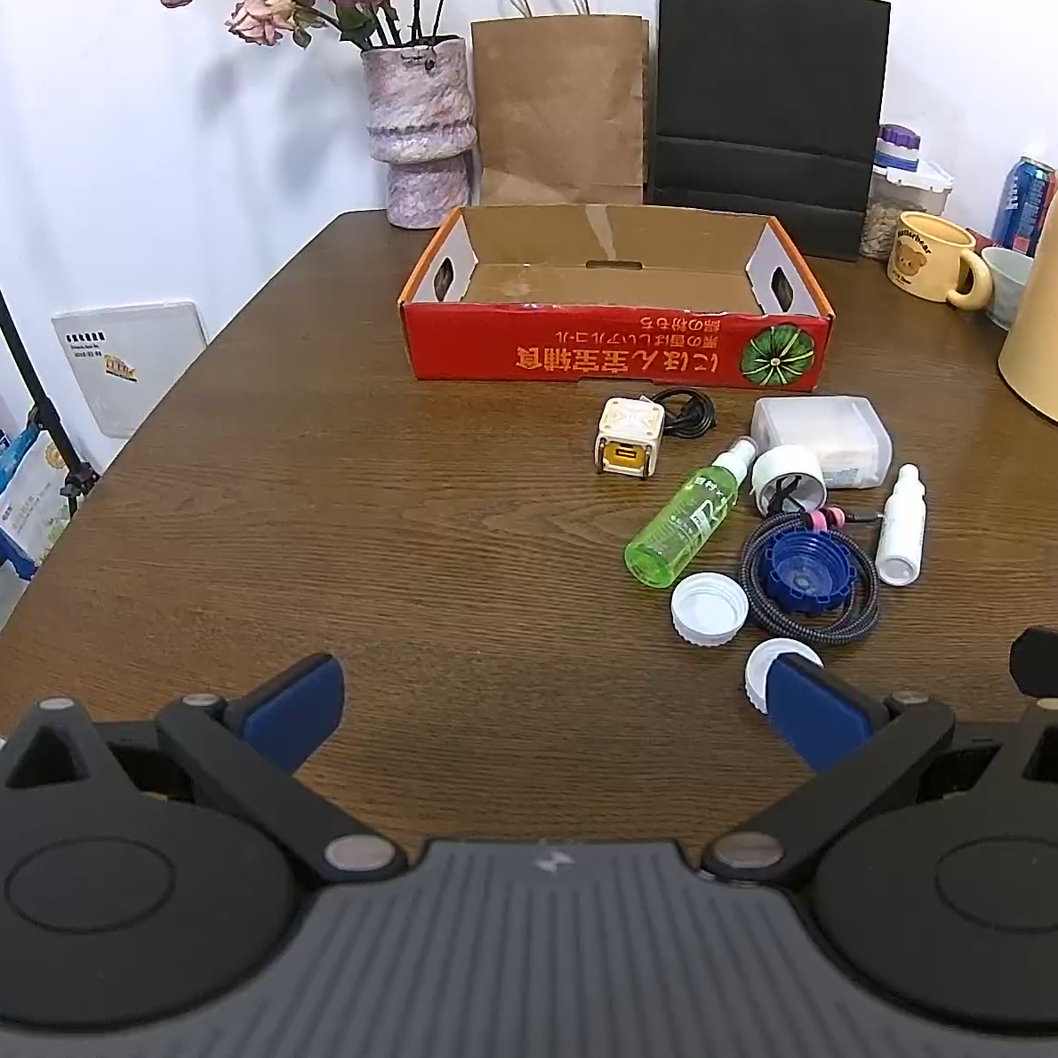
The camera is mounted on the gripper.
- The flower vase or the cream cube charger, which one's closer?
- The cream cube charger.
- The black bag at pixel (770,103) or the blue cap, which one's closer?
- The blue cap.
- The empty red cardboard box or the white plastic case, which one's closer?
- The white plastic case.
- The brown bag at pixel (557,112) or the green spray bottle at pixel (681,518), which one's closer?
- The green spray bottle.
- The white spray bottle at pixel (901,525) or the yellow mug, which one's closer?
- The white spray bottle.
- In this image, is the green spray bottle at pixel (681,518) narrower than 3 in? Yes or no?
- Yes
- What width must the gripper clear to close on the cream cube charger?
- About 1.6 in, judging by the image.
